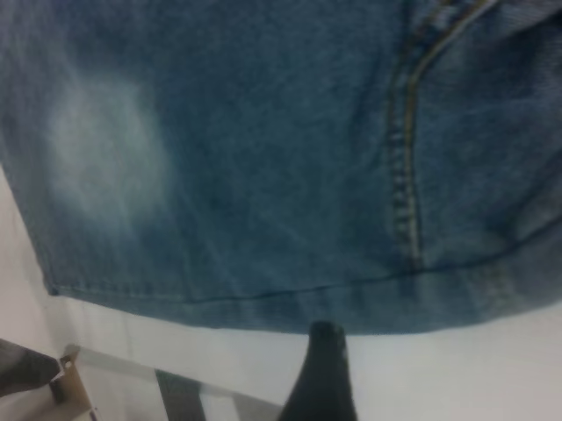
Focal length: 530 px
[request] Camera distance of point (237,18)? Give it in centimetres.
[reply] Around 24.1 cm
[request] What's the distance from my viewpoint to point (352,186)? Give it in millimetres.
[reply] Around 225 mm
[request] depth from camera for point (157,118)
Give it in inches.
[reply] Around 12.1 in
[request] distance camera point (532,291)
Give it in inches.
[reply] Around 7.6 in
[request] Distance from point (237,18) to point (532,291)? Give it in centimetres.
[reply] Around 16.6 cm
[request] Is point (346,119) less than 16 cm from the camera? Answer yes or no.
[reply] No
